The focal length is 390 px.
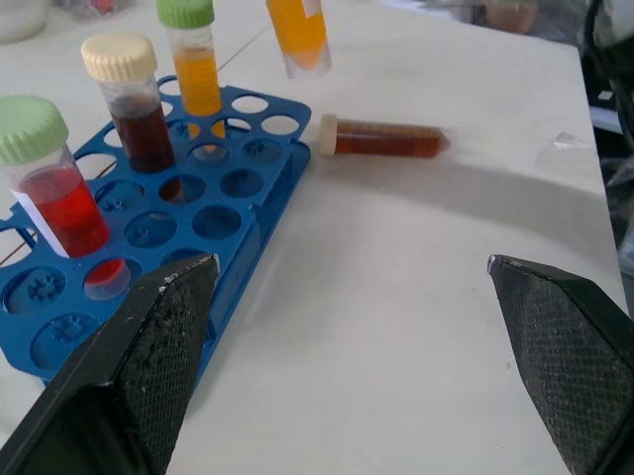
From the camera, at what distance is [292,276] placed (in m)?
0.26

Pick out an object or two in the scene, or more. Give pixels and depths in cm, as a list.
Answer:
- yellow tube [199,74]: 27.0 cm

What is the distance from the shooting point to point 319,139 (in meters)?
0.32

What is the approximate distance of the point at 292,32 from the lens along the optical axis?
0.741 feet

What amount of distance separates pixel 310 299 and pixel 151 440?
0.18 metres

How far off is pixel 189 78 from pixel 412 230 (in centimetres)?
19.2

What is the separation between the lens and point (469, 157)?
1.168ft

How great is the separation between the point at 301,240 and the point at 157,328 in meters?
0.21

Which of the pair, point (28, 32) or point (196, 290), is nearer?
point (196, 290)

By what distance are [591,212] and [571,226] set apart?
0.03 metres

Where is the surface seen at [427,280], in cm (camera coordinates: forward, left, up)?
(26.2, -7.4, -2.8)

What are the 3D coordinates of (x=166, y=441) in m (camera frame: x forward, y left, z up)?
(0.068, 0.026, -0.036)

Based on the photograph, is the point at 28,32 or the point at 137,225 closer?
the point at 137,225

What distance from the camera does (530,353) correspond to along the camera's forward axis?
0.08 metres

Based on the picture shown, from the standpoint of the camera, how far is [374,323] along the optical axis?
0.784 feet

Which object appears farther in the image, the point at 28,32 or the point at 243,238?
the point at 28,32

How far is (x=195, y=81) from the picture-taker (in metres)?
0.27

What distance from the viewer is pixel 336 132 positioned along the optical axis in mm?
315
